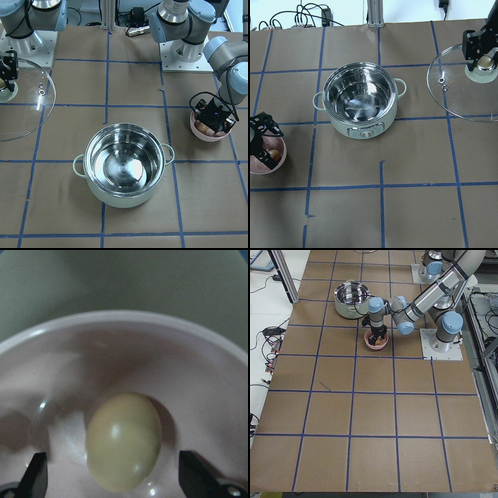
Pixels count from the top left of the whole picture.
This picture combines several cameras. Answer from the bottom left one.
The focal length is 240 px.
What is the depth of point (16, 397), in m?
0.144
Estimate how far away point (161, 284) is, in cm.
14.5
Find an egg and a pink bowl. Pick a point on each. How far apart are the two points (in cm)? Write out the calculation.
Egg: pixel (123, 441), depth: about 12.4 cm
Pink bowl: pixel (3, 358), depth: about 13.6 cm
Gap in the image plane: about 8.0 cm
Depth gap = 13.6 - 12.4 = 1.2 cm
Straight-line distance = sqrt(gap in the image plane^2 + depth gap^2) = sqrt(8.0^2 + 1.2^2) = 8.1 cm
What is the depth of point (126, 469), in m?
0.126
